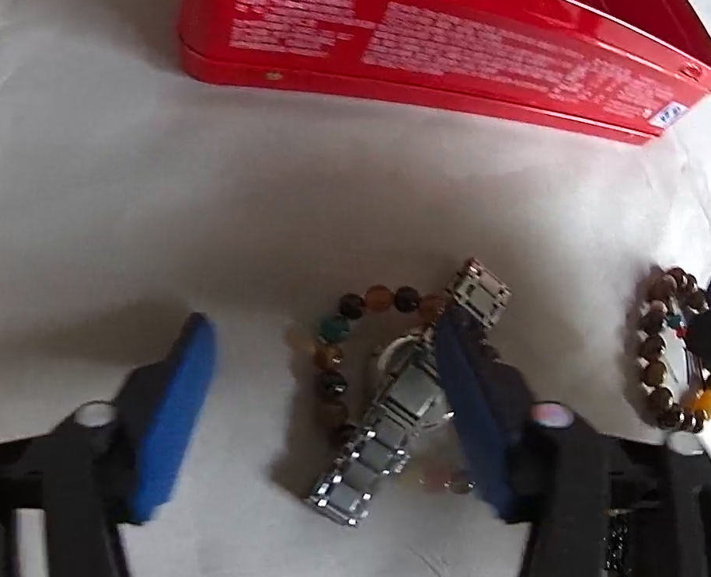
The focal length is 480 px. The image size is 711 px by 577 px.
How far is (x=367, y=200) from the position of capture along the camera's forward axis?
15.3 cm

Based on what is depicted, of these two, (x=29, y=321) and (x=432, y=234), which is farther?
(x=432, y=234)

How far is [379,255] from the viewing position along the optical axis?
5.87 inches

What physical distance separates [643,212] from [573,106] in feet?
0.22

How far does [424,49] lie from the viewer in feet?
0.46

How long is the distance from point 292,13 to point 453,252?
3.64 inches

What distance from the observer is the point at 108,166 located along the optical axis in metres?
0.13

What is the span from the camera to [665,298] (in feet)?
0.60

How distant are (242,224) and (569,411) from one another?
0.10m

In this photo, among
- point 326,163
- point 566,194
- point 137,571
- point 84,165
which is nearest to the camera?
point 137,571

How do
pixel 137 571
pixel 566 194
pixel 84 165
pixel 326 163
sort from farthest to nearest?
1. pixel 566 194
2. pixel 326 163
3. pixel 84 165
4. pixel 137 571

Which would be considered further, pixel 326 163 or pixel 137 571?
pixel 326 163

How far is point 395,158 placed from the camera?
161 millimetres

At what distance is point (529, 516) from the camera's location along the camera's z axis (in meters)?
0.07

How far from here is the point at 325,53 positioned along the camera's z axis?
0.455 feet

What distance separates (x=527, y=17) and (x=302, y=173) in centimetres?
9.0

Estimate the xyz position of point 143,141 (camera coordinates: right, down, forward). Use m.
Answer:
(-0.066, -0.044, 0.132)

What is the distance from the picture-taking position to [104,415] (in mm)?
76

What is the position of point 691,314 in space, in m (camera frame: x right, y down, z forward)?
(0.163, 0.020, 0.192)

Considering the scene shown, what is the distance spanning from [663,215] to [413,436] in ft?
0.59

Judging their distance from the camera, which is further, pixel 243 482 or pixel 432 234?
pixel 432 234

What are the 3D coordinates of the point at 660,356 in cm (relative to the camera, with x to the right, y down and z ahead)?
(13.0, 3.4, 17.3)

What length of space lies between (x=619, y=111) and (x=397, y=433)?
173 millimetres
